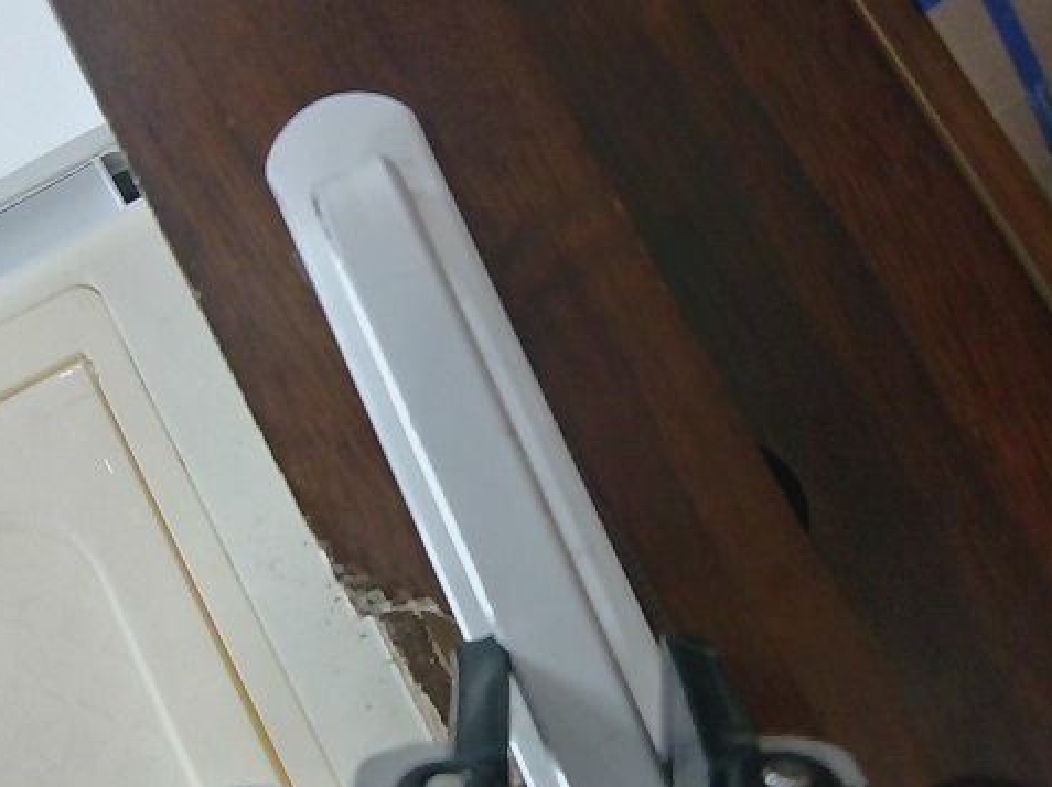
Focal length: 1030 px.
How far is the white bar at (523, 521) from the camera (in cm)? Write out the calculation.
True size ≈ 2.5 cm
Edge pixels: (434, 560), (586, 495)
Apparent size = √((586 - 434)² + (560 - 495)²) = 165 px
Distance = focal length · true size / apparent size = 1030 · 2.5 / 165 = 15.6 cm
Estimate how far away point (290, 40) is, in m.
0.190
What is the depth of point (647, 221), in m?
0.273
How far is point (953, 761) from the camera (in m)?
0.250
